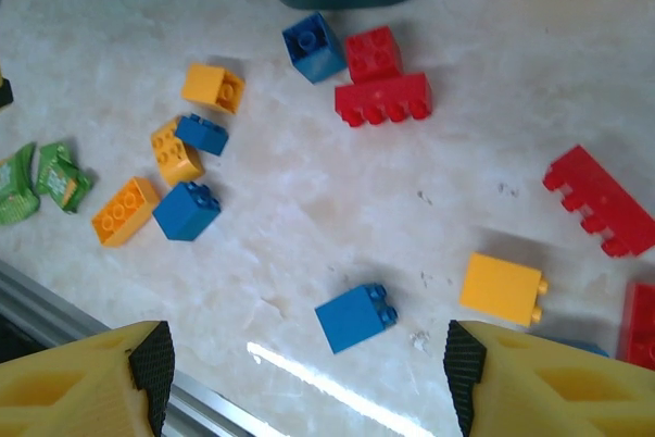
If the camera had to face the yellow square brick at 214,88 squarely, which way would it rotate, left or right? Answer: left
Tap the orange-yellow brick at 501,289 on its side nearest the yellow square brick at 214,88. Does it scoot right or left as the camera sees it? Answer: right
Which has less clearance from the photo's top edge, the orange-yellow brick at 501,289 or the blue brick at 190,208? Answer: the blue brick
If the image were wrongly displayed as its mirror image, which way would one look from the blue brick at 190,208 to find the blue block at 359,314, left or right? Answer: left
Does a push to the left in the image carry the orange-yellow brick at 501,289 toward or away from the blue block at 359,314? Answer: toward
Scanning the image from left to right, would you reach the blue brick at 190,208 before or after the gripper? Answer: before
